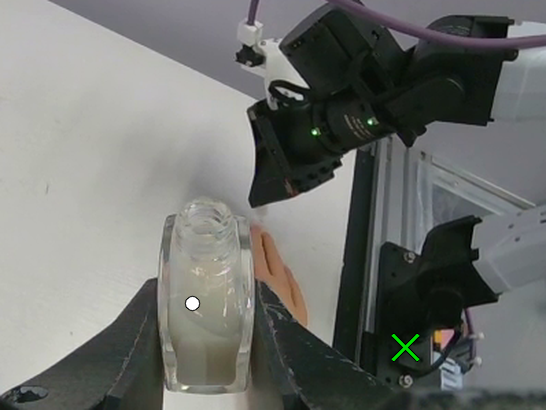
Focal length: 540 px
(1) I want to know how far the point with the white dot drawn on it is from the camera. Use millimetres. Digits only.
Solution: 114
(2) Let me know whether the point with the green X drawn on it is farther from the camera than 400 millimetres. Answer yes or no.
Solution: Yes.
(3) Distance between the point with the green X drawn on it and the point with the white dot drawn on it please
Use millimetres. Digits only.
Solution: 537
